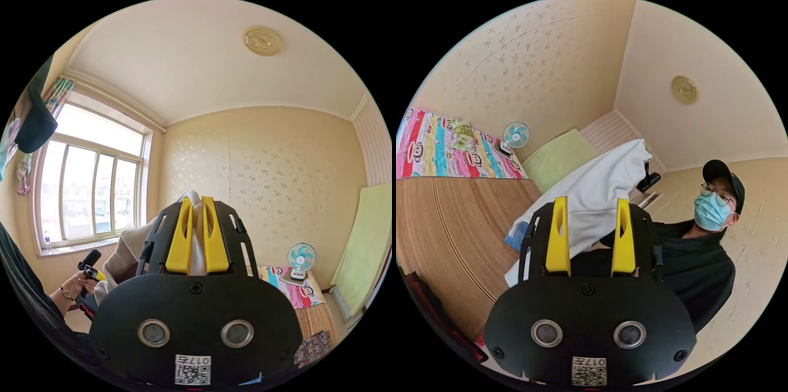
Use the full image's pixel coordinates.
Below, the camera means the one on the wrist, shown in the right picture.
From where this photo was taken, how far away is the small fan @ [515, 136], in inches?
46.1 inches
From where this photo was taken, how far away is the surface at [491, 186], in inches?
30.5 inches
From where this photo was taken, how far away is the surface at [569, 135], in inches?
89.3 inches
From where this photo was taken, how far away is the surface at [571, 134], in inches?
89.5 inches
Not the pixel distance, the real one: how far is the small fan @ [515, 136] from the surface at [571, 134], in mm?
1356 millimetres
